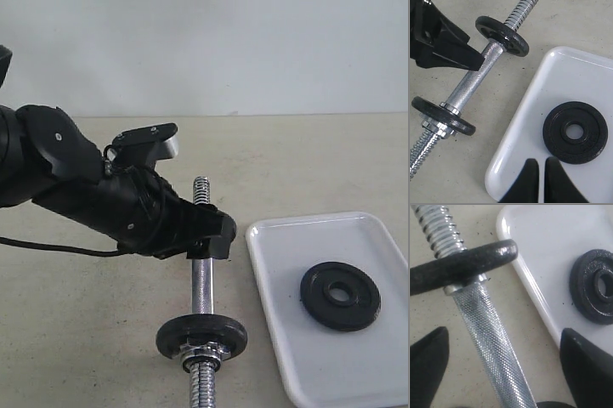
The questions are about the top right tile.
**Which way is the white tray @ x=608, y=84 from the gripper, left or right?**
right

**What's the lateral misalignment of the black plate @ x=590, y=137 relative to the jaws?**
right 72 millimeters

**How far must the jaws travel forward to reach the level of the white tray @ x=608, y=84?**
279 millimeters

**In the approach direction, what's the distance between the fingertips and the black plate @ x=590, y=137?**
212 millimeters

